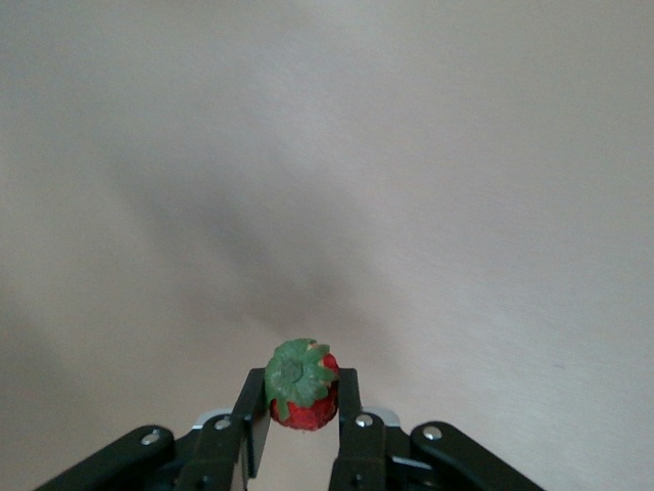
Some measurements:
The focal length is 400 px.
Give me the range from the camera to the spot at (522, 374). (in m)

0.206 m.

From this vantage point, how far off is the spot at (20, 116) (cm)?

25.4 cm.

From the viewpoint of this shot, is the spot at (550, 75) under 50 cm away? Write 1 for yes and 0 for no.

1

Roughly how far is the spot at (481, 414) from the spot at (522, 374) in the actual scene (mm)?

30 mm.

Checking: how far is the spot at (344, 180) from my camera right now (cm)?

22.6 cm.

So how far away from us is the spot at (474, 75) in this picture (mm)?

221 mm.

